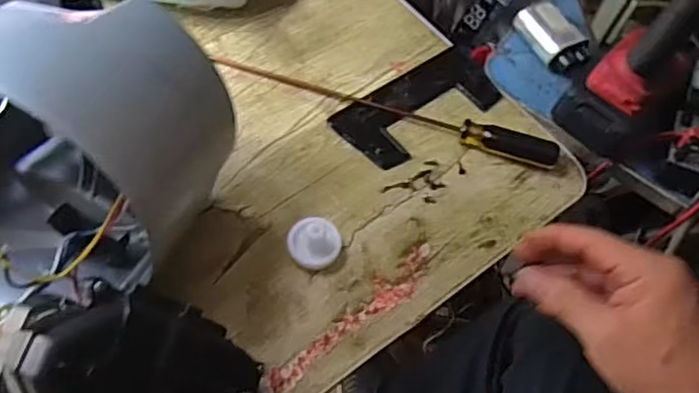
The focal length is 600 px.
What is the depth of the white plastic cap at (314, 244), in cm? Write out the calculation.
Opposite edges: (286, 244), (343, 244)
Physical span: about 4.9 cm
Apparent span = 343 - 286 = 57 px
Depth = focal length * physical span / apparent span = 600 * 4.9 / 57 = 51.6 cm
